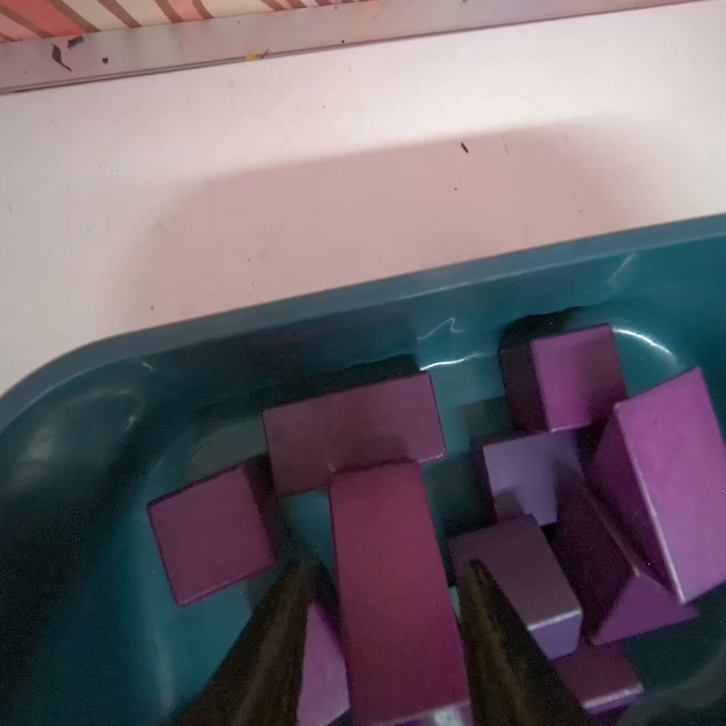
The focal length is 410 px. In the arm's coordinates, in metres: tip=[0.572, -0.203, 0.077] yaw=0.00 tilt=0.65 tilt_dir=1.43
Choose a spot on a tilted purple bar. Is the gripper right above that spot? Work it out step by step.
Tilted purple bar: pixel (385, 502)
Spot straight below the gripper: (375, 563)
Offset right in the picture ≈ 0.004 m
Offset up in the picture ≈ 0.014 m
Picture right, in the arm's axes = (cos(yaw), sin(yaw)) = (cos(0.00), sin(0.00)) = (1.000, 0.000)
Picture up, in the arm's axes = (-sin(yaw), cos(yaw)) = (0.000, 1.000)
Move = offset right × picture right + offset up × picture up = 0.004 × (1.000, 0.000) + 0.014 × (0.000, 1.000) = (0.004, 0.014) m
New position = tip + move = (0.572, -0.203) + (0.004, 0.014) = (0.576, -0.189) m
Length of the move = √(0.004² + 0.014²) = 0.015 m
Lined up (within 0.02 m)? 0.015 < 0.02, so yes
